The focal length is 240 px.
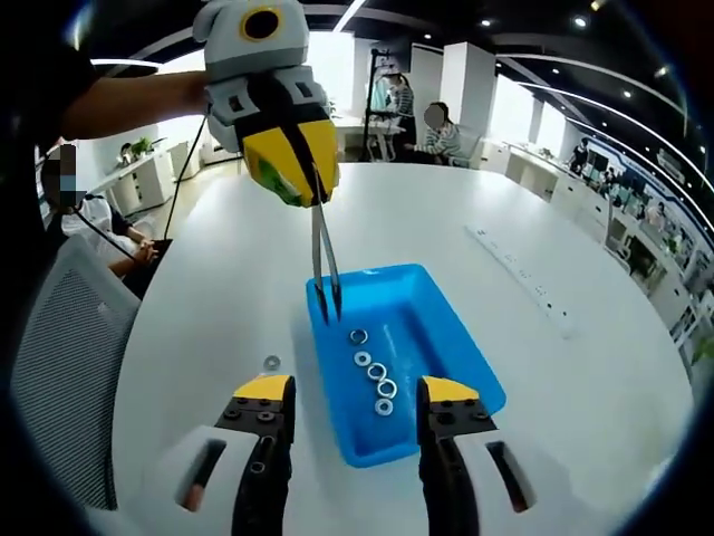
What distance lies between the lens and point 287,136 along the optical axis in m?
0.103

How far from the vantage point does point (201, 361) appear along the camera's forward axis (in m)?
0.192

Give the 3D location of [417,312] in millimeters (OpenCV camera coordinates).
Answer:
(65, 42, 249)

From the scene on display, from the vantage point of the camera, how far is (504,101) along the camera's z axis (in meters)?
3.066

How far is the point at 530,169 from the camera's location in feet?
7.568

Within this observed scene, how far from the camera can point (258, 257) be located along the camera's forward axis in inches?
12.80

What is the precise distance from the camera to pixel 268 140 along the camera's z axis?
97 mm

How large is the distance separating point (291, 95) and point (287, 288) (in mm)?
218

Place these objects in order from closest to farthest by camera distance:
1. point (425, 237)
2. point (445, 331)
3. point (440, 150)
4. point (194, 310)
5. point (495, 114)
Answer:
point (445, 331) → point (194, 310) → point (425, 237) → point (440, 150) → point (495, 114)

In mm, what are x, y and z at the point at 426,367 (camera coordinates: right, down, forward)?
(65, 90, 206)

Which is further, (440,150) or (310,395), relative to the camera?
(440,150)

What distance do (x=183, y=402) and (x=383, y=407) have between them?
0.190 m

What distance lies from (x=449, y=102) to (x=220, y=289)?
452.1 cm

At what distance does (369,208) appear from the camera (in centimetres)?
46.3

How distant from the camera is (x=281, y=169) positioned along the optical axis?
9.6cm

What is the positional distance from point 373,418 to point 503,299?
237 mm

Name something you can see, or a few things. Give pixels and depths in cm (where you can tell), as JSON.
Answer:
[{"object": "container", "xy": [430, 324], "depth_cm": 22.9}, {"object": "tweezers", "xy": [318, 251]}, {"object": "loose washer", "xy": [270, 362], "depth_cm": 20.4}]

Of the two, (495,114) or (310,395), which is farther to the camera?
(495,114)
